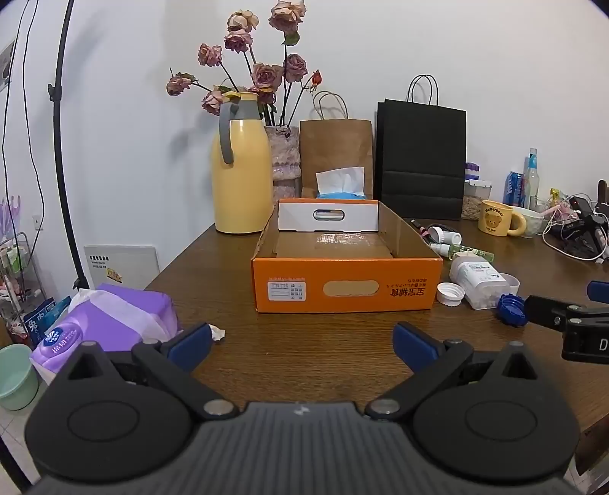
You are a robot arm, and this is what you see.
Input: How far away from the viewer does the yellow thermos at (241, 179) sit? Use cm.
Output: I'd estimate 57.4cm.
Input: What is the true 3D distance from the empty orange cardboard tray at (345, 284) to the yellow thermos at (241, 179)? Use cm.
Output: It's about 36.4cm.
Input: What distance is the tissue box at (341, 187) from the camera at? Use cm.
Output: The tissue box at (341, 187) sits about 74.3cm away.
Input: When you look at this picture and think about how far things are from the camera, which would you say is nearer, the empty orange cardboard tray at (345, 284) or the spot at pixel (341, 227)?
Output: The empty orange cardboard tray at (345, 284) is in front.
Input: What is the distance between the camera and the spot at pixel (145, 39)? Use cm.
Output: The spot at pixel (145, 39) sits about 68.9cm away.
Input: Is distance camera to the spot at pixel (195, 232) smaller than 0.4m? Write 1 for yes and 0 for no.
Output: 0
